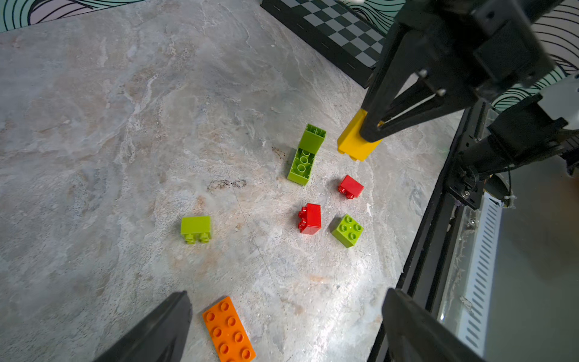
Query: If the picture were rotated 270 degrees clockwise, would the orange brick near [234, 348] appear above or below the small red studded plastic brick near [350, 187]?
Result: below
Query: If each object's y is its pixel distance from the top edge of the image, which is farther from zero, the small lime brick near [348, 230] or the orange brick near [234, 348]?
Result: the orange brick
Query: If someone who confuses left with right were asked to point at the object on the right here, which would they point at, the orange brick near [234, 348] or the small lime brick near [348, 230]?
Result: the orange brick
Query: If the camera faces along -z, as in OpenGL, which would have the larger z coordinate, the orange brick near [234, 348] or the small red studded plastic brick near [350, 187]?
Result: the orange brick
